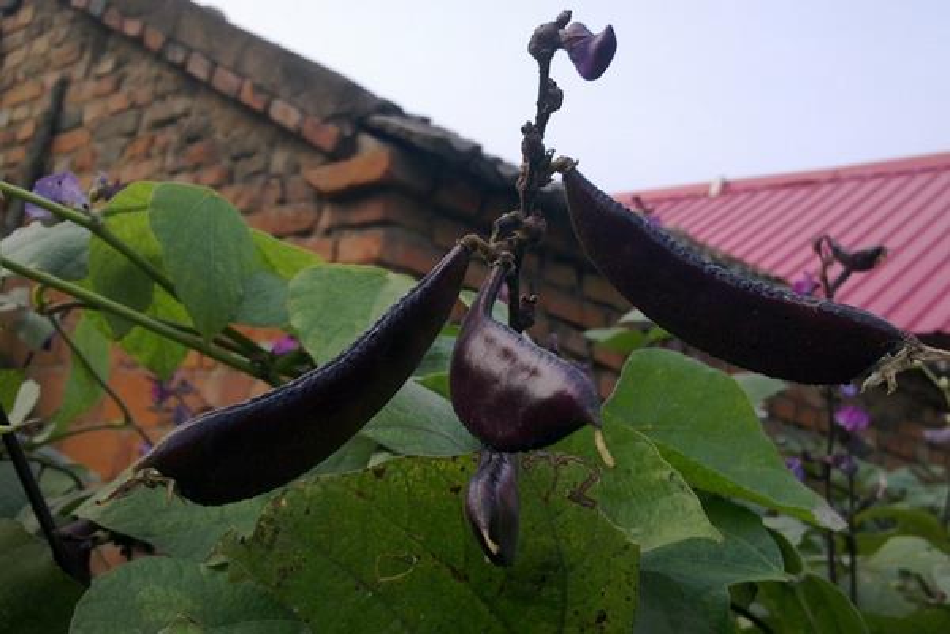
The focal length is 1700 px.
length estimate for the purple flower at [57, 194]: 22 mm
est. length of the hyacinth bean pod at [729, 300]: 82 mm
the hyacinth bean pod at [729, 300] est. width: 19 mm
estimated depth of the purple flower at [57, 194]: 643 mm
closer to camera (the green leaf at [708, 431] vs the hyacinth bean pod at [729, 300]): the hyacinth bean pod
